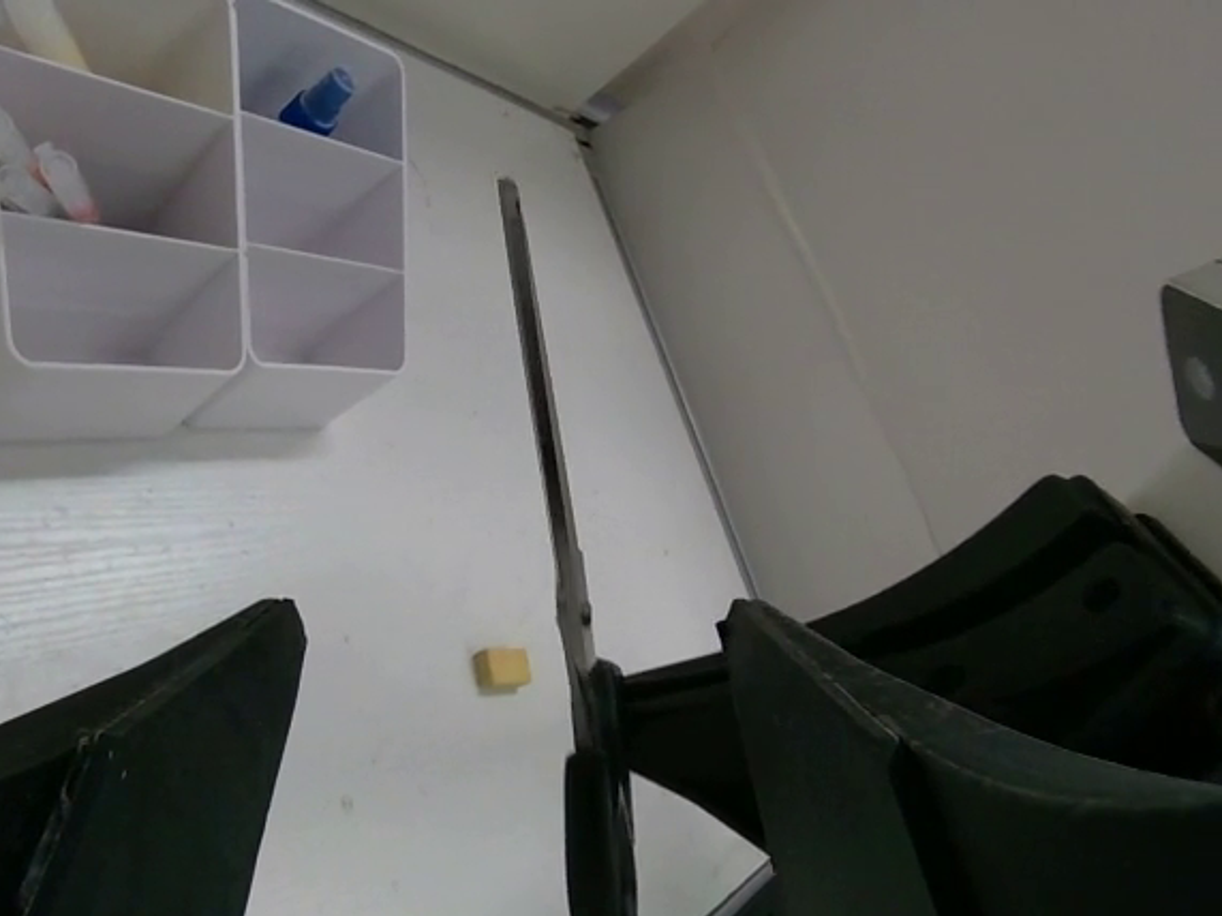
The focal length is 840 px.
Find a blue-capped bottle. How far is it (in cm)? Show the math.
Position in the image: (313, 112)
Edges: (300, 127), (350, 77)
Size in pixels = sqrt((350 - 300)**2 + (127 - 77)**2) = 71 px
Actual size ~ 3.3 cm
Depth = focal length * actual size / size in pixels = 840 * 3.3 / 71 = 39.0 cm
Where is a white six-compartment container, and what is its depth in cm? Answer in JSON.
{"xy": [232, 298], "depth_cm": 36.0}
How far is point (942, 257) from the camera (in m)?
0.73
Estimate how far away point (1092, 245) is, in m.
0.66
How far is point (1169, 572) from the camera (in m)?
0.16
